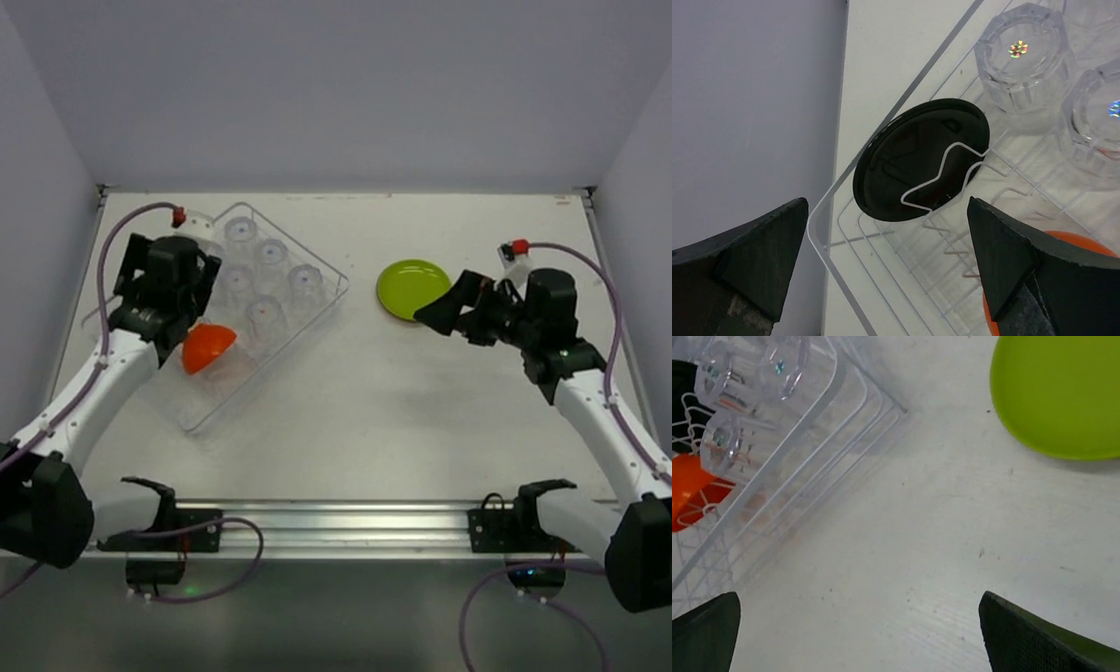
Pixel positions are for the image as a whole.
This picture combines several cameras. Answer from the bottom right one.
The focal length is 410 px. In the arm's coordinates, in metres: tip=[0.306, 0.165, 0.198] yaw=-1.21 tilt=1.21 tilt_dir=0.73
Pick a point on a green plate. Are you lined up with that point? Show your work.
Green plate: at (1091, 370)
Going straight down, the gripper lands at: (1041, 598)
Gap right in the image ≈ 0.049 m
Gap up in the image ≈ 0.146 m
Image right, in the arm's axes = (cos(yaw), sin(yaw)) = (cos(-1.21), sin(-1.21)) = (0.353, -0.936)
Image up, in the arm's axes = (-sin(yaw), cos(yaw)) = (0.936, 0.353)
Move = gap right × image right + gap up × image up = 0.049 × (0.353, -0.936) + 0.146 × (0.936, 0.353) = (0.154, 0.006) m
Target = tip + move = (0.306, 0.165) + (0.154, 0.006) = (0.460, 0.171) m
Length of the move = √(0.154² + 0.006²) = 0.154 m
Lined up (within 0.02 m)? 0.154 ≥ 0.02, so no
